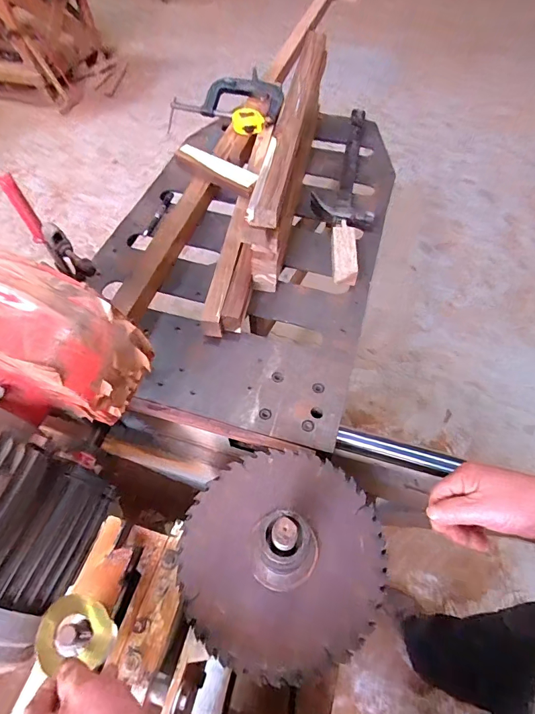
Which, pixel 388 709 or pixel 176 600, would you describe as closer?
pixel 176 600

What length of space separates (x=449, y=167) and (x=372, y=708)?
2.200 meters

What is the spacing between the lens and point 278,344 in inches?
25.40

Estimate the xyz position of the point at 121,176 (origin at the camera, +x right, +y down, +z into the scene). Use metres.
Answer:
(-0.793, -0.982, 2.203)

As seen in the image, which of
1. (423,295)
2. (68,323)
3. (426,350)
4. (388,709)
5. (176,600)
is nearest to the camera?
(68,323)

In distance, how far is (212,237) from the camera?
2.573ft

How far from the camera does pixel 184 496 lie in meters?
0.975

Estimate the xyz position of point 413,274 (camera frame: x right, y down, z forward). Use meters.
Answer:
(0.652, -0.368, 1.770)

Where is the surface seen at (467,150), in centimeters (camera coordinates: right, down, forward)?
(107.0, -110.4, 211.6)

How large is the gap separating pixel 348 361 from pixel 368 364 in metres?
0.918

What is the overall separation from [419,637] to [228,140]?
125.9 centimetres

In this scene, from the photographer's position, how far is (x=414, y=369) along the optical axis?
59.03 inches

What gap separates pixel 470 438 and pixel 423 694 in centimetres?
73.2

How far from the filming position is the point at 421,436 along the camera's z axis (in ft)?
4.590

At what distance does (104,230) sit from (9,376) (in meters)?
1.738

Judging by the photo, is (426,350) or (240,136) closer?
(240,136)

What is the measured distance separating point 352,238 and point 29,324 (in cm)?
56.1

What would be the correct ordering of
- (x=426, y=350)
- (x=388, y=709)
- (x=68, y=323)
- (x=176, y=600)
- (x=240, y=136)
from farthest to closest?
(x=426, y=350) > (x=388, y=709) > (x=240, y=136) > (x=176, y=600) > (x=68, y=323)

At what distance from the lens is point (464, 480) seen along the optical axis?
0.392 meters

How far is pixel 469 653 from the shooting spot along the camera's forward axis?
93.3 cm

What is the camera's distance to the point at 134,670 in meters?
0.421

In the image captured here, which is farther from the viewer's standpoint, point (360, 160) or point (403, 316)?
point (403, 316)

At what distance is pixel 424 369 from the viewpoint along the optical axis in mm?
1500
